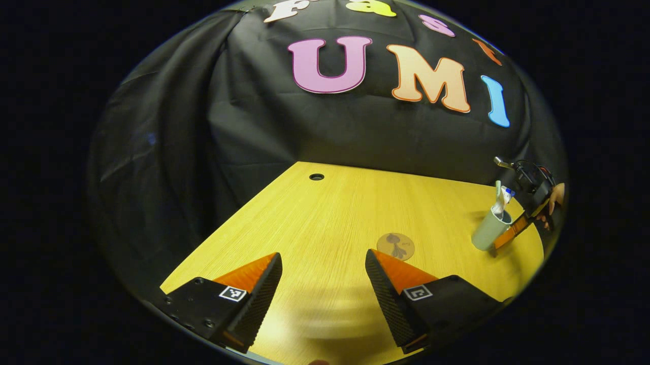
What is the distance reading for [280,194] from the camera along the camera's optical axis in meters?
0.46

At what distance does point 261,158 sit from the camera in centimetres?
65.3

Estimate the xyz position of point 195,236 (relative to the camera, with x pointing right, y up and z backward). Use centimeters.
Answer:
(-56.5, -25.7, -50.6)

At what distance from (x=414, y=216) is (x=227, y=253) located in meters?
0.43

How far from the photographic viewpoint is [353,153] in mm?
613

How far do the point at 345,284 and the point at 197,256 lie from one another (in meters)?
0.28

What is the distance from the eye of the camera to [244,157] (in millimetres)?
639

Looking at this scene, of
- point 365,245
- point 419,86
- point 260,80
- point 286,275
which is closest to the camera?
point 286,275

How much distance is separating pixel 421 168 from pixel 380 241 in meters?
0.46

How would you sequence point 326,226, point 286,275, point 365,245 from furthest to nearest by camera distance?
point 326,226 → point 365,245 → point 286,275

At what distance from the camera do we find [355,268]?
24.1 cm

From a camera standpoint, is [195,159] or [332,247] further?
[195,159]

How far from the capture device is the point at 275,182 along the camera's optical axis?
1.754ft

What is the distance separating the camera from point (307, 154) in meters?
0.65

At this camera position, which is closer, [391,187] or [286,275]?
[286,275]

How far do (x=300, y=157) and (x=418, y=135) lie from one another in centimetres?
48.4

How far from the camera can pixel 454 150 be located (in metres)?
0.50

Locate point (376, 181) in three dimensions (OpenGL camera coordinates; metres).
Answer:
(0.181, 0.012, -0.551)

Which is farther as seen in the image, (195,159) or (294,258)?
(195,159)

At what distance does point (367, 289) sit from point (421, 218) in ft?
0.83

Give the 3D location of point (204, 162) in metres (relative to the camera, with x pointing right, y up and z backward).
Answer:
(-0.525, 0.108, -0.562)

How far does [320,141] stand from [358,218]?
38.1 cm

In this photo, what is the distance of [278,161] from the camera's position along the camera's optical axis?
2.209 feet
